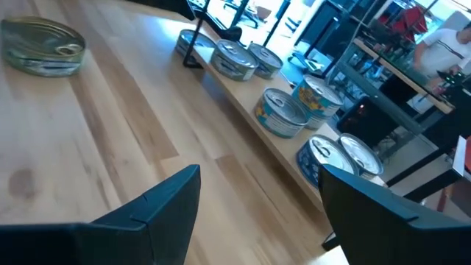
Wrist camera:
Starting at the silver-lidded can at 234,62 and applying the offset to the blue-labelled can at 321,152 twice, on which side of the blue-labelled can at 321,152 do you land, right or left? Right.
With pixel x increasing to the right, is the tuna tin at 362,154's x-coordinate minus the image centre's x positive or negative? Positive.
